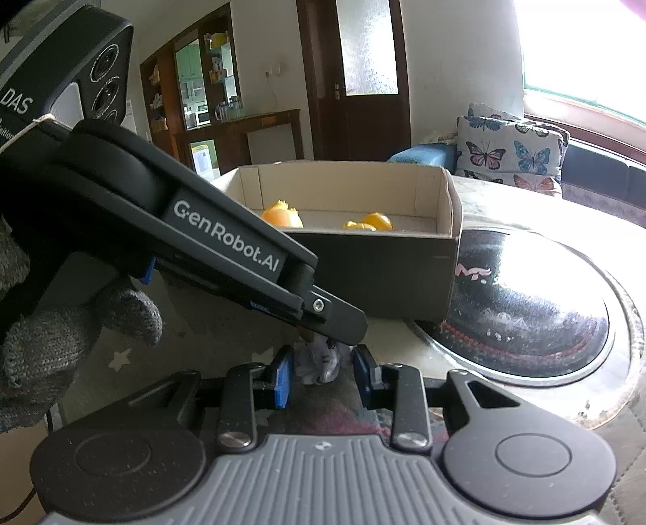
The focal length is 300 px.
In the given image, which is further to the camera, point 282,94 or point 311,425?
point 282,94

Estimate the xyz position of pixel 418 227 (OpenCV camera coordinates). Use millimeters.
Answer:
(108, -61, 329)

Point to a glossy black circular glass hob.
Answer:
[529,307]

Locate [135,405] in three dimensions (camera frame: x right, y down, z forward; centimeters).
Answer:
(-5.0, 3.3, 6.4)

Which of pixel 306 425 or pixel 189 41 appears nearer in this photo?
pixel 306 425

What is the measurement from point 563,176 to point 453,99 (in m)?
0.831

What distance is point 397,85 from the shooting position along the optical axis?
1.770m

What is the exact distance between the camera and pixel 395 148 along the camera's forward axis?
2.143m

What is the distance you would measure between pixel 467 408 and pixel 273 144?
9.312 ft

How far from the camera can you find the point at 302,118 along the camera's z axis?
2.271m

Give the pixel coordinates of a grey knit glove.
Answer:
(60, 335)

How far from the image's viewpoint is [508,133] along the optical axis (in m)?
1.185

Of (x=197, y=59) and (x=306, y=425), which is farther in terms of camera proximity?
(x=197, y=59)

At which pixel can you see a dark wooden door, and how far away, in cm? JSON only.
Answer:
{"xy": [355, 80], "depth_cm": 212.7}

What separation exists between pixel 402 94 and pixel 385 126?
36.0cm

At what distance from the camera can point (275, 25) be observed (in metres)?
1.881

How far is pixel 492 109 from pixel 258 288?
182.7 cm

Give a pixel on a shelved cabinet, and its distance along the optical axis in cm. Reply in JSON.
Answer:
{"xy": [189, 93], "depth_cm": 341.1}

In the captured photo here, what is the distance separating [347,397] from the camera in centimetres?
16.6

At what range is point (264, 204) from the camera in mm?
406

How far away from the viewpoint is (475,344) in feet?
0.629
